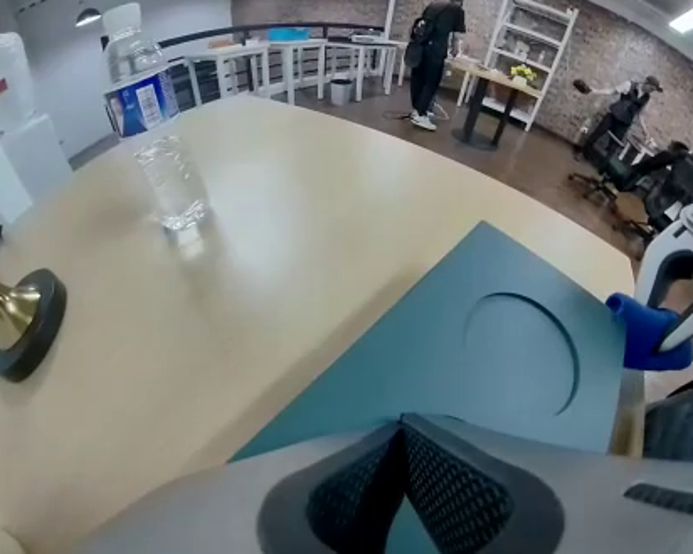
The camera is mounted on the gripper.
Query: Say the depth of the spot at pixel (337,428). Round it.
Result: about 0.1 m
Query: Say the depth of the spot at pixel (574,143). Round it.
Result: about 2.9 m
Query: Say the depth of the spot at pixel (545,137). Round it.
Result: about 3.0 m
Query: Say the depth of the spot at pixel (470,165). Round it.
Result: about 2.1 m
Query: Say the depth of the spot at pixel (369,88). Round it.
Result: about 3.5 m
